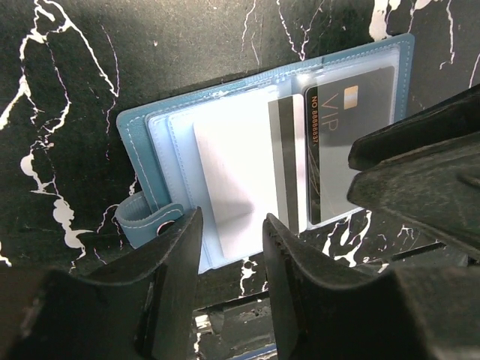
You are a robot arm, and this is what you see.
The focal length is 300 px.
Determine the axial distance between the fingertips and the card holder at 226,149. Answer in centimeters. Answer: 2 centimeters.
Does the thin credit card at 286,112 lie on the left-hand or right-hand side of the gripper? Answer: Right.
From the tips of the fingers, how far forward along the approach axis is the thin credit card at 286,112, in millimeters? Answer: 37 millimeters.
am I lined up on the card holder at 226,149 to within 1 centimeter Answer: No.
